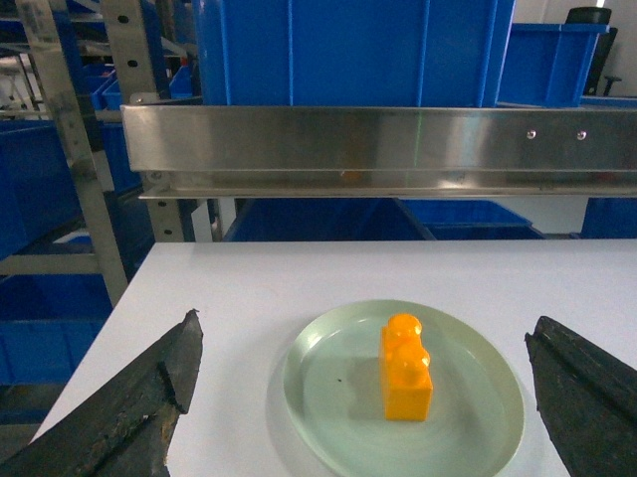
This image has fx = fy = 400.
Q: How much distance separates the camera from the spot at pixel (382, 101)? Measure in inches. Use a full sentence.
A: The camera sees the spot at pixel (382, 101) at a depth of 16.5 in.
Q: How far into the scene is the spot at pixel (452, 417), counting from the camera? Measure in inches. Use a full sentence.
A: The spot at pixel (452, 417) appears at a camera distance of 11.5 in.
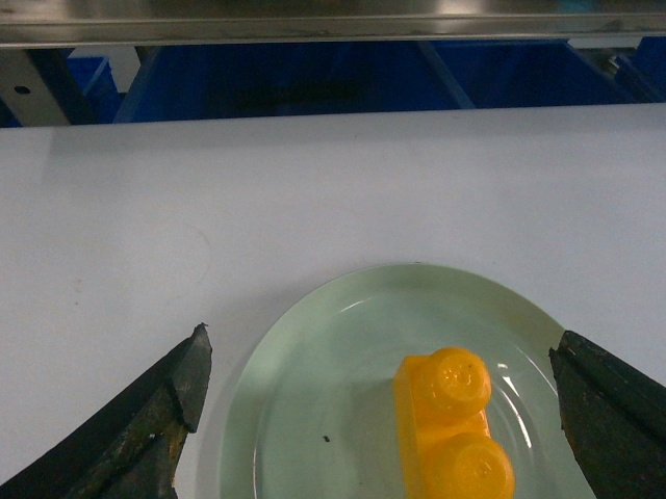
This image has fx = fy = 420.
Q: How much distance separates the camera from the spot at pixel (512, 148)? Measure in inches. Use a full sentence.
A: The camera sees the spot at pixel (512, 148) at a depth of 12.6 in.
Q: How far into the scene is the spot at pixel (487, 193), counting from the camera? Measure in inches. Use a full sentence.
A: The spot at pixel (487, 193) appears at a camera distance of 11.4 in.
